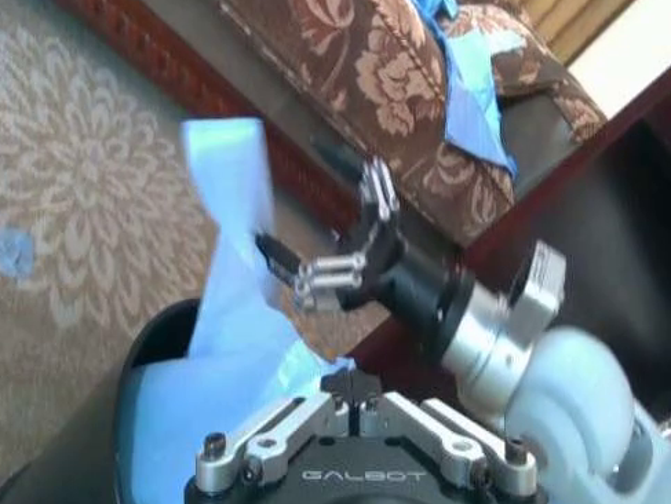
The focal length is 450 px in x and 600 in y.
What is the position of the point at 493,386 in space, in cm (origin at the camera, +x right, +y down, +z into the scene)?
(13.3, 8.4, 38.0)

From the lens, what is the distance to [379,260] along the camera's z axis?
1.262 feet

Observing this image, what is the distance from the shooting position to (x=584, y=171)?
662mm

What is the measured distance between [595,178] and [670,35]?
6.643 ft

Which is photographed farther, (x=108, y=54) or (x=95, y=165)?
(x=108, y=54)

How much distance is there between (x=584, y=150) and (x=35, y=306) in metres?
0.78

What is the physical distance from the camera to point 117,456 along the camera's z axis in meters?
0.29

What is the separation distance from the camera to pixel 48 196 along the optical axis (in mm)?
627

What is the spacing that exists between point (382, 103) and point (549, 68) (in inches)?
28.79

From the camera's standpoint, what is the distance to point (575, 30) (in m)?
2.96

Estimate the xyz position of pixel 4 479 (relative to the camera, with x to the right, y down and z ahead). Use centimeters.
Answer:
(-33.6, 17.3, 44.9)

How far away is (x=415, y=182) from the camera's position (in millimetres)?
1004

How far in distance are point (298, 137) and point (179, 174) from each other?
0.834ft

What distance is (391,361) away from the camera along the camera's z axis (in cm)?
80.0

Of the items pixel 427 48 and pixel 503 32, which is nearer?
pixel 427 48

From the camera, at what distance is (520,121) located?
51.04 inches

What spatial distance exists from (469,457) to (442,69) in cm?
89.5

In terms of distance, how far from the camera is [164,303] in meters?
0.70

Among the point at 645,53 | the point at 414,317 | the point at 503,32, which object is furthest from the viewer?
the point at 645,53

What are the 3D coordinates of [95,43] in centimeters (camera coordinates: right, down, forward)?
(-45.9, -30.0, 83.9)

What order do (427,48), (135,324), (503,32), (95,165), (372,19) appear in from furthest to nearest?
1. (503,32)
2. (427,48)
3. (372,19)
4. (95,165)
5. (135,324)

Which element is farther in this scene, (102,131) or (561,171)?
(102,131)

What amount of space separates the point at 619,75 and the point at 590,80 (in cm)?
15.8
